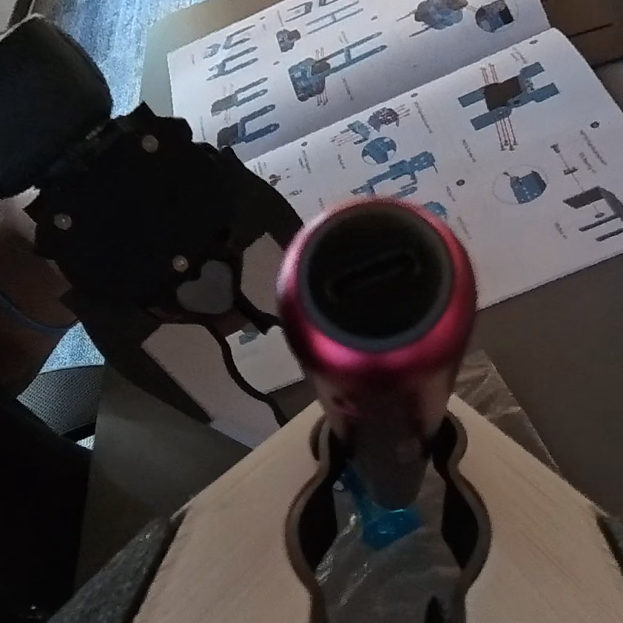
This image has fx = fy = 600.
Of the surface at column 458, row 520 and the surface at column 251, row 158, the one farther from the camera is the surface at column 251, row 158.
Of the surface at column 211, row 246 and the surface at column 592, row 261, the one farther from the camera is the surface at column 592, row 261.
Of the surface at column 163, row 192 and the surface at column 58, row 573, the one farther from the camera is the surface at column 58, row 573.
